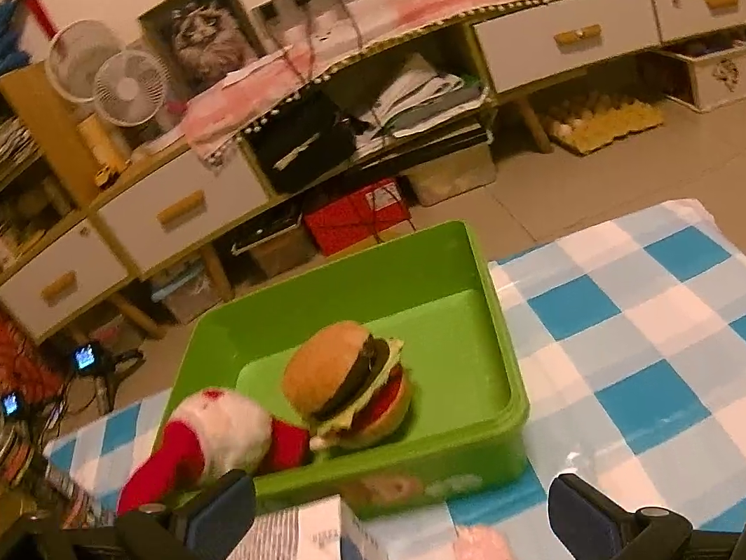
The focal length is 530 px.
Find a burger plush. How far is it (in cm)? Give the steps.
Location: (347, 382)
Edge pixels: (297, 412), (399, 361)
Size in pixels = sqrt((399 - 297)^2 + (412 - 361)^2) = 114 px
Real size ≈ 7.2 cm
Depth = focal length * real size / size in pixels = 530 * 7.2 / 114 = 33.5 cm
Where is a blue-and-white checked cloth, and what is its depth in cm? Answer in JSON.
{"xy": [674, 379], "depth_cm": 29.3}
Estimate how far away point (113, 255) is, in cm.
107.9
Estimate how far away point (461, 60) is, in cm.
103.4
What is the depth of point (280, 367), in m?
0.452
